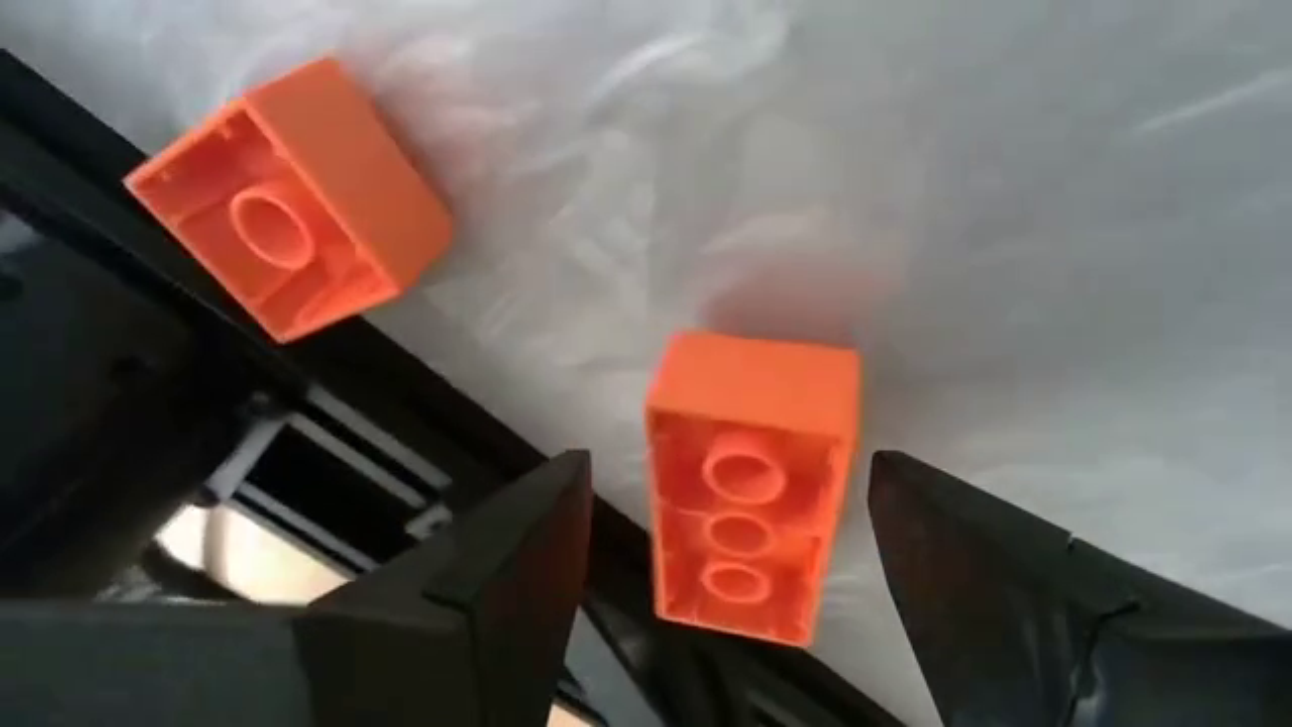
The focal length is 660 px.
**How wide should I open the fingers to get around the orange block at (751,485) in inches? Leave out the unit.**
1.3

